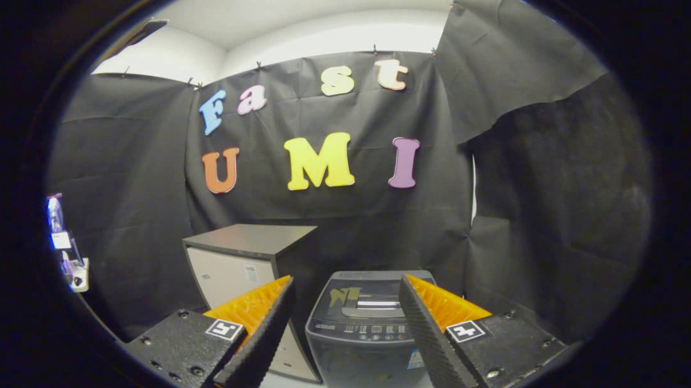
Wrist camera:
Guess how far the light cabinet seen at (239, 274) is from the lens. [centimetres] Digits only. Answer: 46.3
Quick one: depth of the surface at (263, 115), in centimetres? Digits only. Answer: 107.2
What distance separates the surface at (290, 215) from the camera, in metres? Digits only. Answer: 1.112
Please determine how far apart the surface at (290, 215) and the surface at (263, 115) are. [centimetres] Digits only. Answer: 70.1
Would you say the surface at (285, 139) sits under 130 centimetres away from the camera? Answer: Yes
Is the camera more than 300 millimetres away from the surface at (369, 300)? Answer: Yes
